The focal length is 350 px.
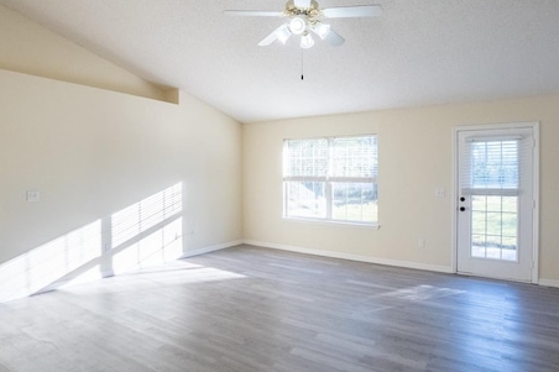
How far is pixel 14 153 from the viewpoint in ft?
13.3

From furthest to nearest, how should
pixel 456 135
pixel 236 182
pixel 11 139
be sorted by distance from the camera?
pixel 236 182 → pixel 456 135 → pixel 11 139

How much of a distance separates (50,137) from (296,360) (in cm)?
385

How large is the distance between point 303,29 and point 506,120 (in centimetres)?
347

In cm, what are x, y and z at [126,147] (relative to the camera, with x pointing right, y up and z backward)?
(-221, 56, -516)

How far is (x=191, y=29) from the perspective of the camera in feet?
13.1

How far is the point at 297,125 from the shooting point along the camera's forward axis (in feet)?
21.0

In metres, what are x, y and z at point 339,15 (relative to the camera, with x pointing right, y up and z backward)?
(0.44, 1.25, -2.55)

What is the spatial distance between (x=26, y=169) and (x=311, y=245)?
4.32 meters

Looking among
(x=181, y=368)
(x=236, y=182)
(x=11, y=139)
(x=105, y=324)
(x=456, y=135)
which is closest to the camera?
(x=181, y=368)

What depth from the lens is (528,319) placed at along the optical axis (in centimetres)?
342

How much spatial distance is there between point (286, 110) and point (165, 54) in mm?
2189

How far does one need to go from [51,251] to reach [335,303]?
348 centimetres

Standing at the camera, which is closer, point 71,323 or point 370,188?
point 71,323

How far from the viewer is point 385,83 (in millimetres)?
4622

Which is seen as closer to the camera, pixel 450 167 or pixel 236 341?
pixel 236 341

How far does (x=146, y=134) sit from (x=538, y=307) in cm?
544

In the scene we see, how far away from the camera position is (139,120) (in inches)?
209

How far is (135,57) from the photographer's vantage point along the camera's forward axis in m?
4.94

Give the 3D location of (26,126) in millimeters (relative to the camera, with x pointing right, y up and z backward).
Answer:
(-2937, 694, -4139)

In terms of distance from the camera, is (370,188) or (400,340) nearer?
(400,340)

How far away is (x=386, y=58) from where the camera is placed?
4031mm

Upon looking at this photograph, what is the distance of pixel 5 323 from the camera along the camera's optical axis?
3448mm
